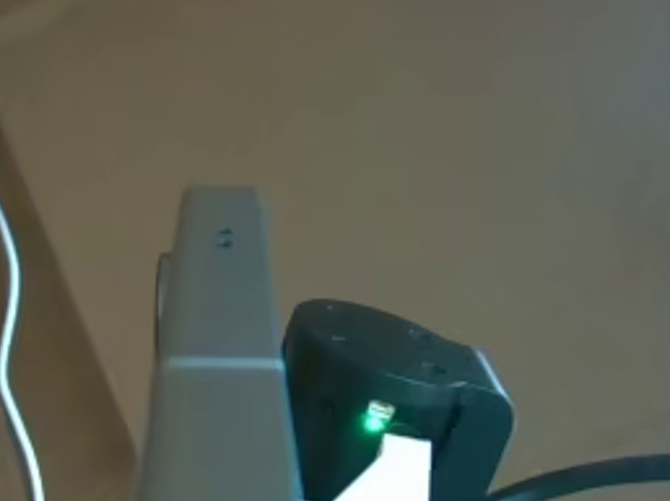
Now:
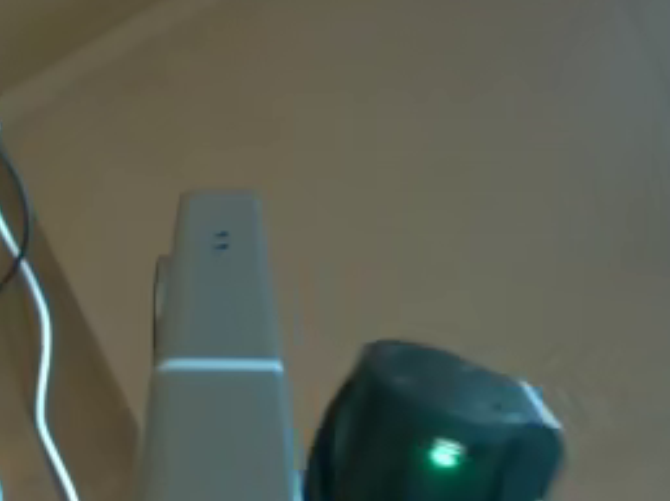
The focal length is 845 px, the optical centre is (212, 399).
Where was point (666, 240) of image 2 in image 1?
out of view
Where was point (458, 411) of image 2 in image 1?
moved
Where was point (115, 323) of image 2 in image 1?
[92, 277]
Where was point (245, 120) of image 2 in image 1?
[242, 68]
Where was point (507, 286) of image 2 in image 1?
[508, 266]
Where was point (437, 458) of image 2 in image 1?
moved
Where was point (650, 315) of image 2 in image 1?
[654, 306]
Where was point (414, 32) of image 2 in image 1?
out of view
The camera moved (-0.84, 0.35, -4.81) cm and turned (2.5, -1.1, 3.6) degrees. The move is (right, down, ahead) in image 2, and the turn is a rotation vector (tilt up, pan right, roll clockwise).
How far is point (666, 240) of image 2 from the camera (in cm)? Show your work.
Match in image 1: out of view, so can't triangulate
Estimated depth ~ 84.1 cm
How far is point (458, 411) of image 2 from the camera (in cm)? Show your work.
Match in image 1: it moved, so can't triangulate
Estimated depth ~ 25.2 cm
